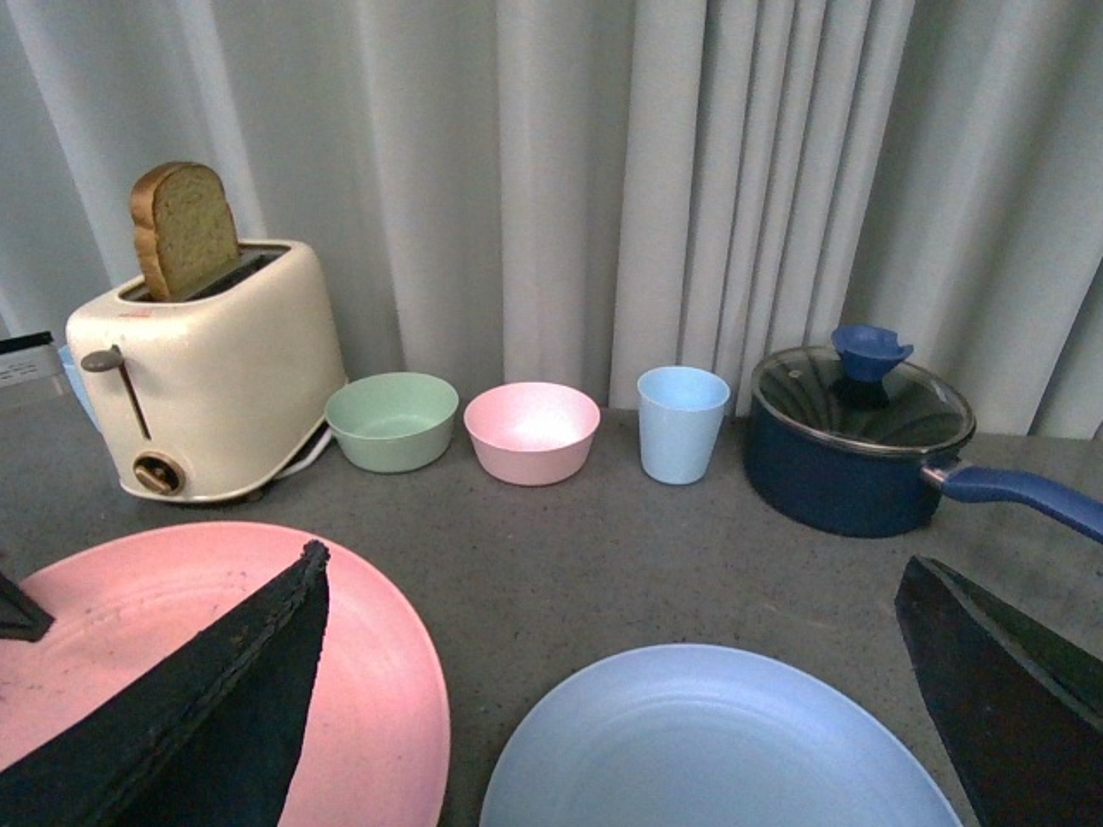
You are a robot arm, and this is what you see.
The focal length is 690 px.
[request] If the blue cup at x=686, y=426 and the toaster got mixed up and traded places, where would the blue cup sit relative to the toaster afterward, right or left?
[reply] Left.
[request] Seen from the camera, is the motion right or left when the hand shifts sideways from where the blue cup is to where the toaster is?
[reply] Left.
[request] If the toaster were tagged 'large' and the blue cup tagged 'small', would the tags be wrong?
[reply] No.
